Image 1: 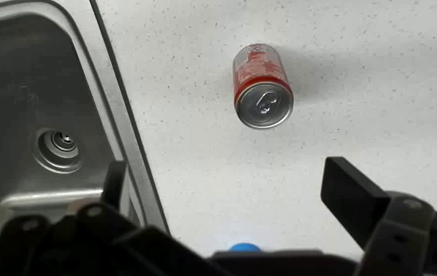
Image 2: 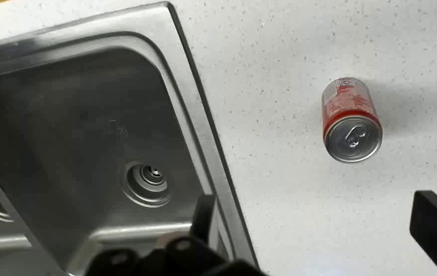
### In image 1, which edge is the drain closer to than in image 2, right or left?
left

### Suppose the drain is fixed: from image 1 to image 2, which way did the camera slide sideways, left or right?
left

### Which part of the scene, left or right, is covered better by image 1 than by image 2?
right

